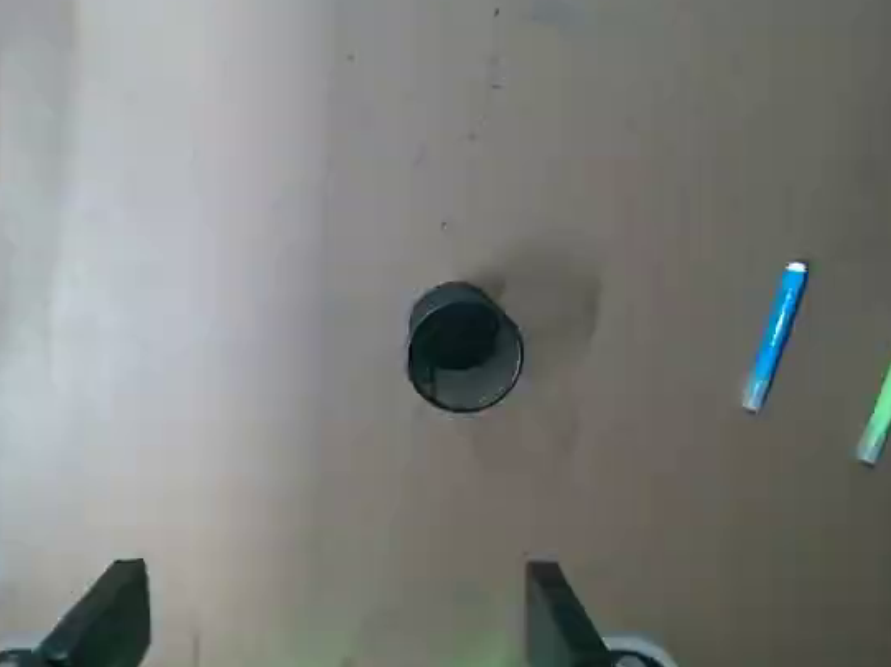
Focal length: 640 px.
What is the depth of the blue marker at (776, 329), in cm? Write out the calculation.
True span ≈ 13.8 cm
Edge pixels: (750, 411), (799, 263)
Apparent span = √((799 − 750)² + (411 − 263)²) = 156 px
Depth = focal length × true span / apparent span = 640 × 13.8 / 156 = 56.6 cm
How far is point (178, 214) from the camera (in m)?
0.56
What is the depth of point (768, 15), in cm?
49.8
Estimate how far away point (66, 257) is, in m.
0.58
